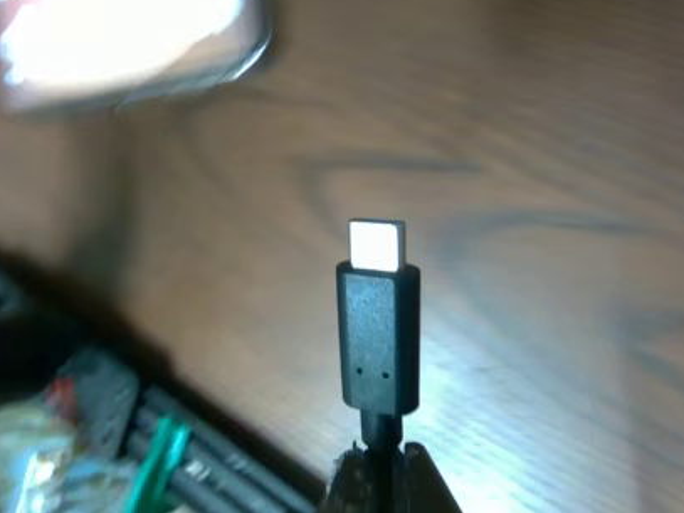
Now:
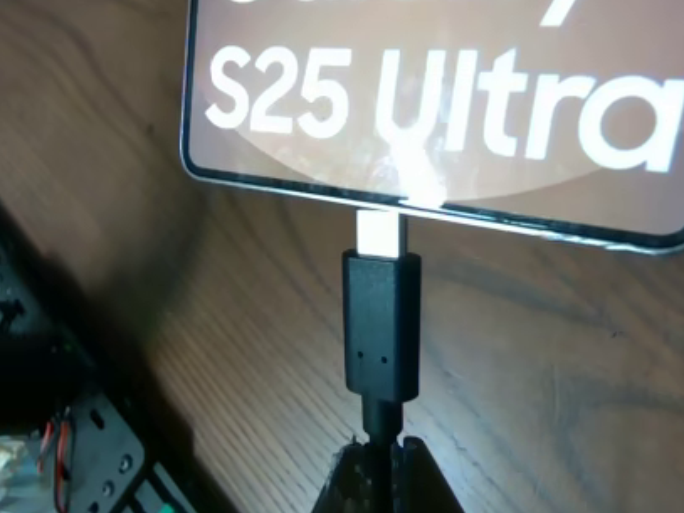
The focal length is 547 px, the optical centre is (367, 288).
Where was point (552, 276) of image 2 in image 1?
[416, 140]
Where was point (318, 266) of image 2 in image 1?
[235, 189]
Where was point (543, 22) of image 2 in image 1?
out of view
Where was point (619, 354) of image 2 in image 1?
[479, 187]
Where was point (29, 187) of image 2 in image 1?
out of view
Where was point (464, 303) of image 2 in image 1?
[355, 184]
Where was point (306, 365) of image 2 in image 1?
[246, 274]
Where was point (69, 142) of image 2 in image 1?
[4, 145]
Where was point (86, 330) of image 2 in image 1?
[64, 302]
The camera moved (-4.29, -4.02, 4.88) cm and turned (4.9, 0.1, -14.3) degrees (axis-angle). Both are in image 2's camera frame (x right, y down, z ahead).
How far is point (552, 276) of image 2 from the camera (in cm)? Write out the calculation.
In image 1: (416, 140)
Lens distortion: small
With the camera's turn undone = (416, 140) rotated by (-4.9, -0.1, 14.3) degrees = (443, 205)
Shift in x = 443 − 552 = -109 px
Pixels from centre = 443 − 367 = 76 px
Depth = (focal length × move right − pixels from centre × move ahead) ÷ shift = (547 × (-4.29) − 76 × 4.88) ÷ (-109) = (-2346.63 − 370.88) ÷ (-109) = -2717.51 ÷ (-109) = 24.9 cm
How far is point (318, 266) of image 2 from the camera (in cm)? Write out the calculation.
In image 1: (235, 189)
Lens distortion: small
With the camera's turn undone = (235, 189) rotated by (-4.9, -0.1, 14.3) degrees = (258, 207)
Shift in x = 258 − 318 = -60 px
Pixels from centre = 258 − 367 = -109 px
Depth = (focal length × move right − pixels from centre × move ahead) ÷ shift = (547 × (-4.29) − (-109) × 4.88) ÷ (-60) = (-2346.63 − (-531.92)) ÷ (-60) = -1814.71 ÷ (-60) = 30.2 cm
